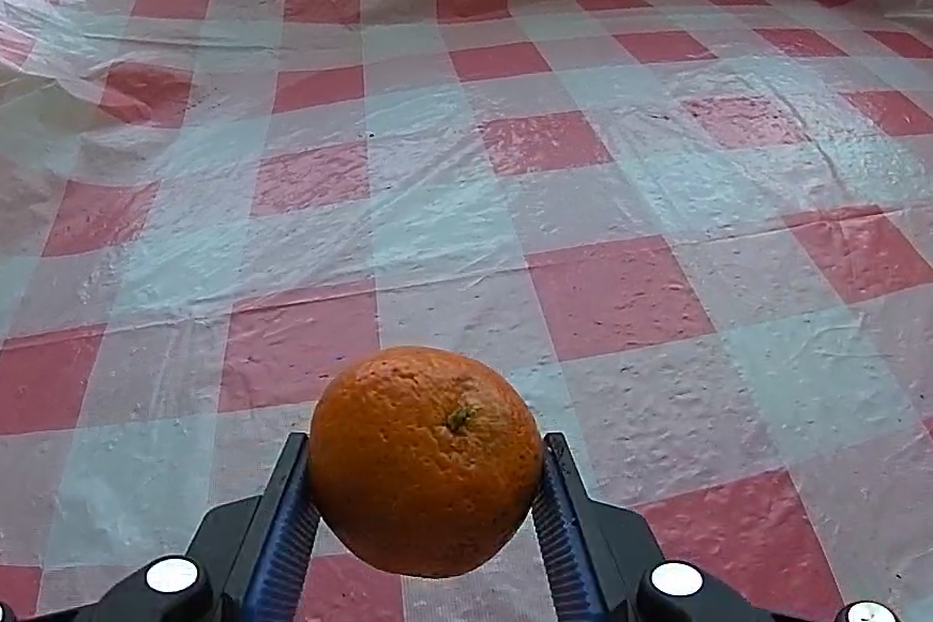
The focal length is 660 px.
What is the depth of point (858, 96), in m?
0.33
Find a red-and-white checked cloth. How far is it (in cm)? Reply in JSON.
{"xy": [773, 142], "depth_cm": 29.6}
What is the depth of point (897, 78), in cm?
35.1
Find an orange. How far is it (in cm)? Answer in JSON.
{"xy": [422, 448], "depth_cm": 9.9}
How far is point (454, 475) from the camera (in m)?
0.10
